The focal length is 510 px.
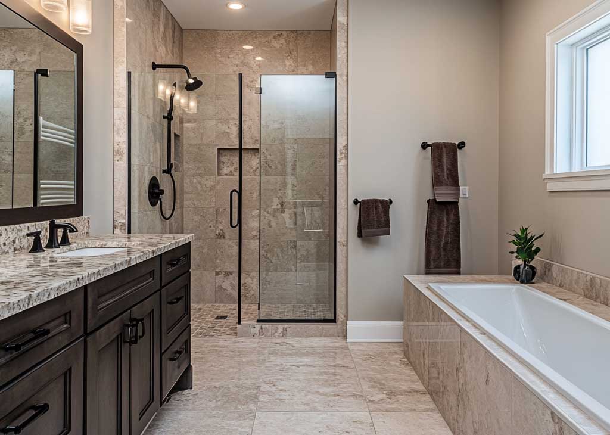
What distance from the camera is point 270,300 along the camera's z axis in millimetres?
3850

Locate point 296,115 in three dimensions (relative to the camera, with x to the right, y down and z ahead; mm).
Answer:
(-60, -762, 3793)

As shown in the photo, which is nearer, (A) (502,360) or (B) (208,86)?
(A) (502,360)

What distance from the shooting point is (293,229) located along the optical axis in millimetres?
3822

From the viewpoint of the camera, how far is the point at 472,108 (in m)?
3.83

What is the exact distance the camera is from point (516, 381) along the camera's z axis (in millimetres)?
1579

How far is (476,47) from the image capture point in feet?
12.5

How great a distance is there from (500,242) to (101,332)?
121 inches

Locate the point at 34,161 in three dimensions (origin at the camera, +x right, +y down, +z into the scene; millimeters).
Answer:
(-1259, -259, 2363)

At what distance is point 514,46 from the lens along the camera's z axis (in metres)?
3.57

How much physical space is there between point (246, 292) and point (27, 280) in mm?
2612

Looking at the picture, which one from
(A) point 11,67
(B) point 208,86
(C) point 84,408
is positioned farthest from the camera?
(B) point 208,86

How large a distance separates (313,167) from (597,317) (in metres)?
2.16

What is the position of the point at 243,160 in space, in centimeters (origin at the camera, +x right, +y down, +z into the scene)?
(-59, -55, 489)

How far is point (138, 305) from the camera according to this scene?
1.98 m

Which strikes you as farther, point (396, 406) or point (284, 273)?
point (284, 273)

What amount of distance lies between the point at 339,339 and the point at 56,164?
2.30 metres

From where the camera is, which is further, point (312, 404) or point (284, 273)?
point (284, 273)

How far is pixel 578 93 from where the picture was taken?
9.71ft

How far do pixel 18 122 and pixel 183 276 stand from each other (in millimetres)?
1042

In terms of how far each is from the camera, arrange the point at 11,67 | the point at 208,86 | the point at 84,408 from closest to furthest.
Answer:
the point at 84,408 < the point at 11,67 < the point at 208,86

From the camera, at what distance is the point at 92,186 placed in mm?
3096

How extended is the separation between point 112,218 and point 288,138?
1.37m
